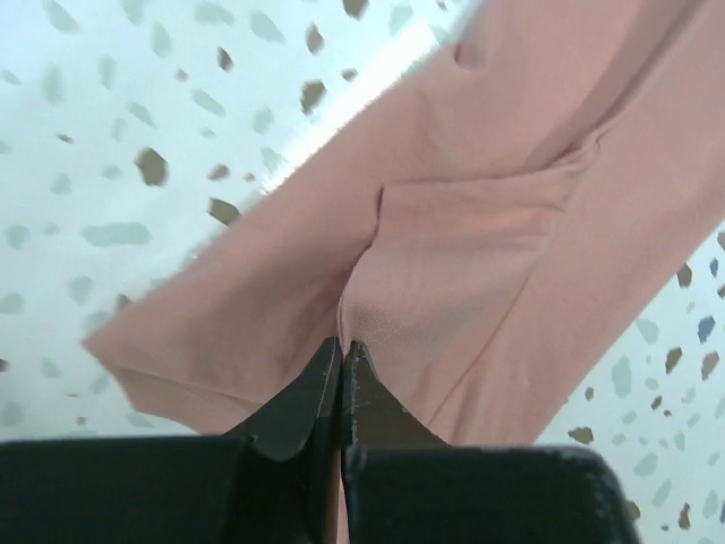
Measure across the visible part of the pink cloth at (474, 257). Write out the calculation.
True size ≈ 21.0 cm
Opposite edges: (356, 118), (579, 381)
Size in the image = sqrt((579 - 356)^2 + (381 - 118)^2) = 345 px
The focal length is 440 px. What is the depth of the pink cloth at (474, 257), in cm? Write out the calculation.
Distance from the camera = focal length * true size / size in the image = 440 * 21.0 / 345 = 26.8 cm
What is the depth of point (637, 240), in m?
0.278
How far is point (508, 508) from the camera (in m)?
0.031
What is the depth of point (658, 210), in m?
0.279
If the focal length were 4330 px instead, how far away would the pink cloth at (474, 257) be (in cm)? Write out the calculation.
Distance from the camera = focal length * true size / size in the image = 4330 * 21.0 / 345 = 263.6 cm
